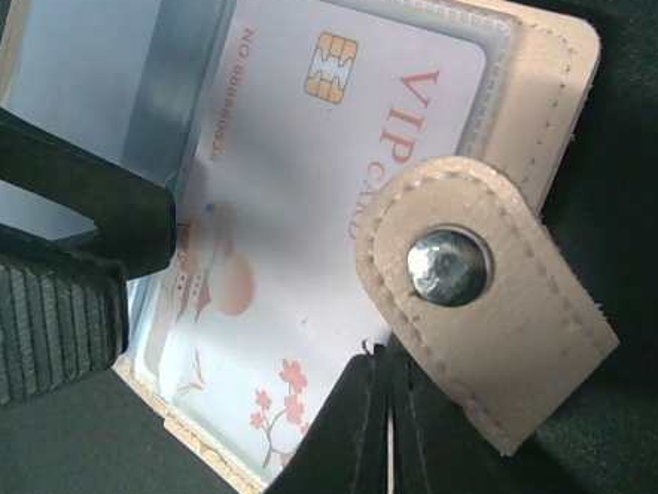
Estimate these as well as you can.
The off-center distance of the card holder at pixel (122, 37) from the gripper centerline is 6.2cm left.
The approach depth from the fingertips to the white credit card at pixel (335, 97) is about 2.8cm.
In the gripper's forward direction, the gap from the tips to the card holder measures 6.2cm.
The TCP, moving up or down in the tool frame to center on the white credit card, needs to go 4.0cm up.
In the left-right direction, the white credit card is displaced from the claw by 1.0cm left.
